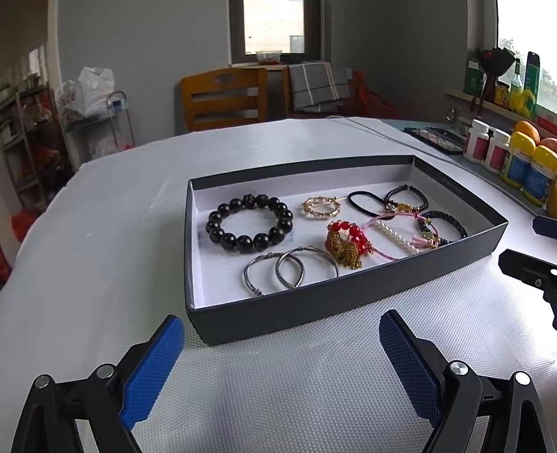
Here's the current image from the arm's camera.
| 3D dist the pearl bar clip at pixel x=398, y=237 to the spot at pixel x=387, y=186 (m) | 0.117 |
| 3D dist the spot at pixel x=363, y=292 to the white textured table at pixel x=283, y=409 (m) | 0.089 |
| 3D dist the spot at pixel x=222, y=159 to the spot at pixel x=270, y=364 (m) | 0.342 |
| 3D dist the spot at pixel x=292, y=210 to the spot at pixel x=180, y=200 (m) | 0.142 |
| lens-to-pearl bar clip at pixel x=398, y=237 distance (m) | 0.222 |
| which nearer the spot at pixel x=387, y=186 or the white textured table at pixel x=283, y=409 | white textured table at pixel x=283, y=409 |
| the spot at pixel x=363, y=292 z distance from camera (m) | 0.158 |
